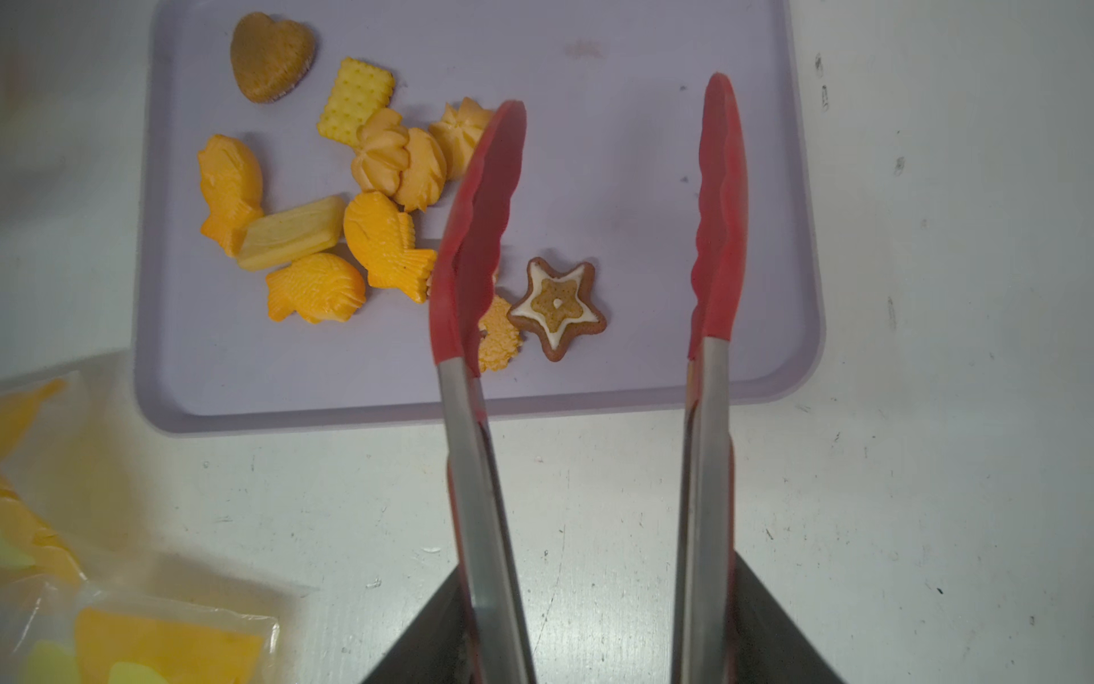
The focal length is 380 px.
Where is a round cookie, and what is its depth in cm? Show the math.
Position in the image: (503, 339)
Edges: (500, 369), (501, 298)
Size in pixels = √((501 − 500)² + (369 − 298)²) = 71 px
Actual size ≈ 3.7 cm
Depth = focal length × actual size ÷ size in pixels = 380 × 3.7 ÷ 71 = 19.8 cm
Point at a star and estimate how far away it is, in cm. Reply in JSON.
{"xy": [557, 308], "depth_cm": 20.7}
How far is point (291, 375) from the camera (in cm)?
22.6
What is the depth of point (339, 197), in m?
0.232
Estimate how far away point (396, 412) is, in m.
0.217
